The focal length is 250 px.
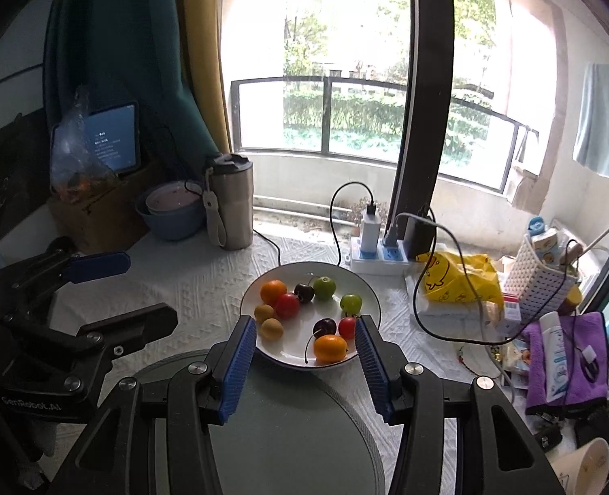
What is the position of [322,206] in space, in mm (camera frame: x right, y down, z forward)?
(136, -315, 1910)

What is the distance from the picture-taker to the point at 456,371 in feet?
0.80

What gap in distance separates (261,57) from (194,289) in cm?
190.6

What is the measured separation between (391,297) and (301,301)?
13.9 centimetres

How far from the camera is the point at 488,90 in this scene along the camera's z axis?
3.910 feet

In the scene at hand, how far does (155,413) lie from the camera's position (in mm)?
60

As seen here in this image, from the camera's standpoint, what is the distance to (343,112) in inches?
64.21

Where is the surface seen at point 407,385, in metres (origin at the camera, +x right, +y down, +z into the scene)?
(0.036, 0.048, 0.072)

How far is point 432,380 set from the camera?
0.07 meters

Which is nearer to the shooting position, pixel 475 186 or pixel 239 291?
pixel 239 291

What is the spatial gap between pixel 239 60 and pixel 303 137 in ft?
2.82

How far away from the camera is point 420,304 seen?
0.32 metres

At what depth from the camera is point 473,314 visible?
298 millimetres

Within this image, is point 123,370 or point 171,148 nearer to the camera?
point 123,370

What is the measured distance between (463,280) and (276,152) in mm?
1867

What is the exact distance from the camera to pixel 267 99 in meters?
1.72

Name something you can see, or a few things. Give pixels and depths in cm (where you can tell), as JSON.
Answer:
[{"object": "white basket", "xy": [539, 278]}, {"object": "plate", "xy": [288, 356]}, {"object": "yellow bag", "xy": [458, 282], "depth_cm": 28.9}, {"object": "orange", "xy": [330, 348], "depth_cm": 25.3}]

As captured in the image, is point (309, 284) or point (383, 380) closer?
point (383, 380)
